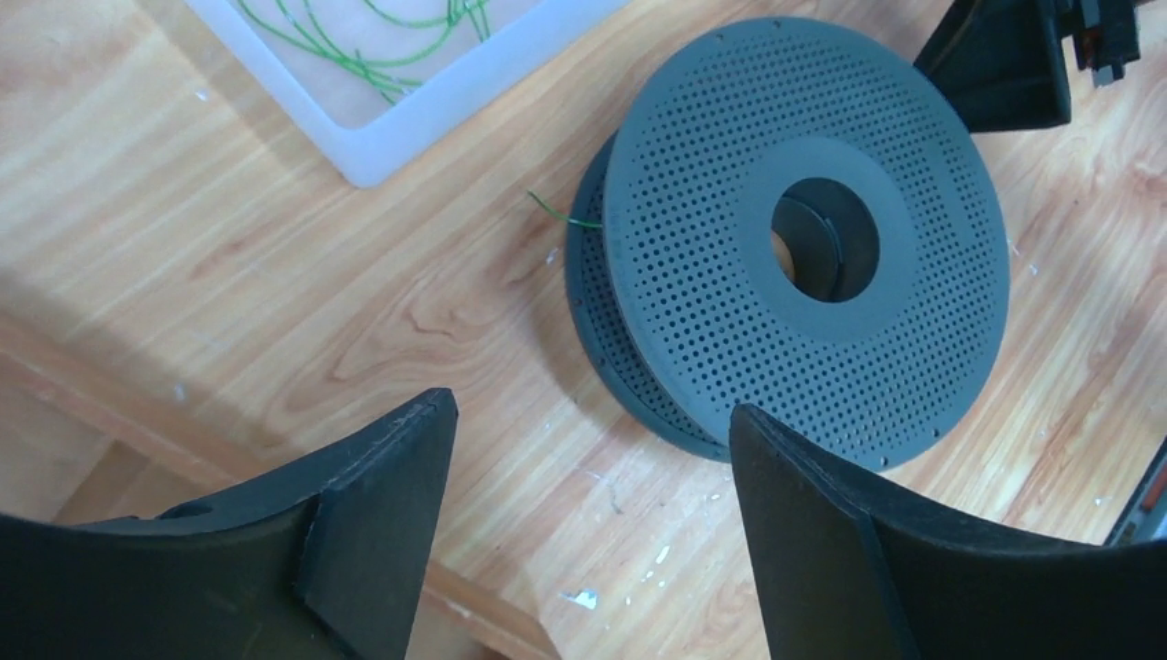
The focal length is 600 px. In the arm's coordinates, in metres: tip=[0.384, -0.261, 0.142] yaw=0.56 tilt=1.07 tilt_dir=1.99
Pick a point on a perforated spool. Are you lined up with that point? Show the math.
Perforated spool: pixel (783, 103)
Spot straight below the gripper: (520, 424)
Error right in the image: about 0.097 m
Error up in the image: about 0.136 m
Image right, in the arm's axes = (cos(yaw), sin(yaw)) = (cos(0.56), sin(0.56)) = (0.847, 0.531)
Image up, in the arm's axes = (-sin(yaw), cos(yaw)) = (-0.531, 0.847)
Move = error right * image right + error up * image up = 0.097 * (0.847, 0.531) + 0.136 * (-0.531, 0.847) = (0.010, 0.167) m
Goal = tip + move = (0.384, -0.261) + (0.010, 0.167) = (0.394, -0.094) m
Length of the move = sqrt(0.010^2 + 0.167^2) = 0.167 m
Lined up (within 0.02 m)? 0.167 >= 0.02, so no
